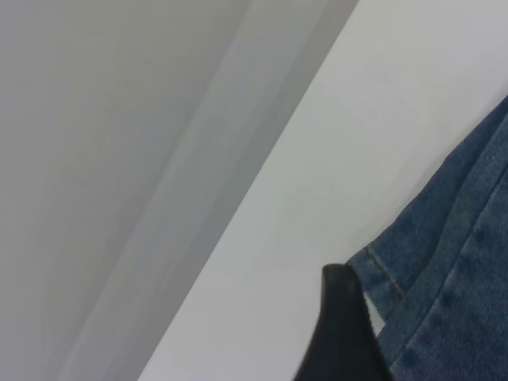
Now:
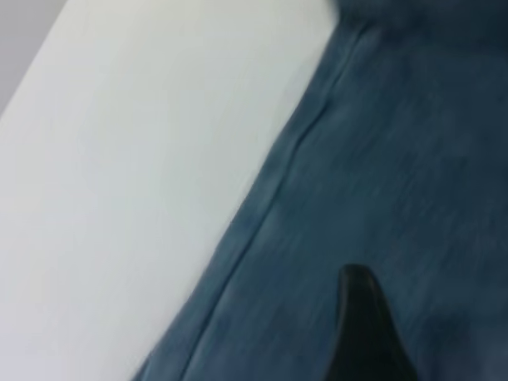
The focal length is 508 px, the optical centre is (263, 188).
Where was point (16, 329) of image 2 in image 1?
[480, 43]
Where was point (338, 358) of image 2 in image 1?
on the gripper
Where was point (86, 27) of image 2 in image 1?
out of view
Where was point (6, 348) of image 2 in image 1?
[471, 57]
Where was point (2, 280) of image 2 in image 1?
[462, 10]
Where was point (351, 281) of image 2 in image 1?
on the gripper
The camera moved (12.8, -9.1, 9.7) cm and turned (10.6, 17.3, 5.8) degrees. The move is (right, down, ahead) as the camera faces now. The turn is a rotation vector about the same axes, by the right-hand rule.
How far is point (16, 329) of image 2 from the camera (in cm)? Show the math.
In image 1: (480, 43)
Lens distortion: small
Without the rotation = (480, 43) rotated by (-10.6, -17.3, -5.8) degrees = (301, 136)
Shift in x = 301 - 16 = 285 px
Pixels from centre = 301 - 263 = 38 px
Depth = (focal length * move right - pixels from centre * move ahead) / shift = (508 * 12.8 - 38 * 9.7) / 285 = (6502.4 - 368.6) / 285 = 6133.8 / 285 = 21.5 cm
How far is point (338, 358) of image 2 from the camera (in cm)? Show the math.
In image 1: it moves with the camera, so can't triangulate
Depth by eye ~ 8.6 cm
